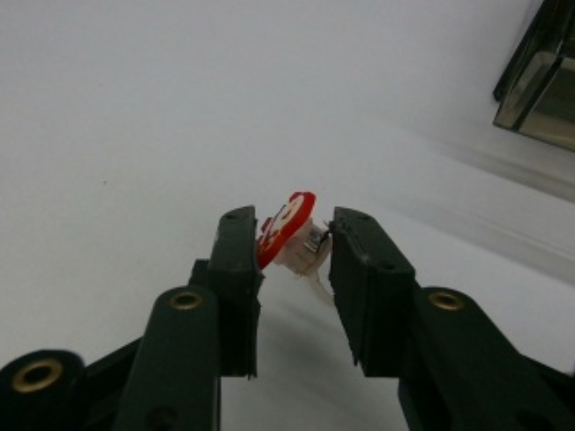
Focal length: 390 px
pixel x=383, y=207 further than 300 millimeters from cam
Answer: No
Given pixel x=223, y=126 and pixel x=496, y=255, return the one closer to the camera. Reply in plain English.
Answer: That would be pixel x=496, y=255.
Check whether the distance from the camera to pixel x=51, y=58 exceeds 400 millimeters.
Answer: No
What depth would a depth sensor at the camera report for pixel x=419, y=354 (millimetres)? Reply in plain English.
Answer: 71 millimeters from the camera.
what is distance of pixel x=232, y=193 to the camera
I need it in millimetres. Reply in plain English.
Answer: It's 167 millimeters away.
From the camera, how far is pixel x=417, y=160 (millimetres)? Reply in plain English.
Answer: 181 millimeters from the camera.
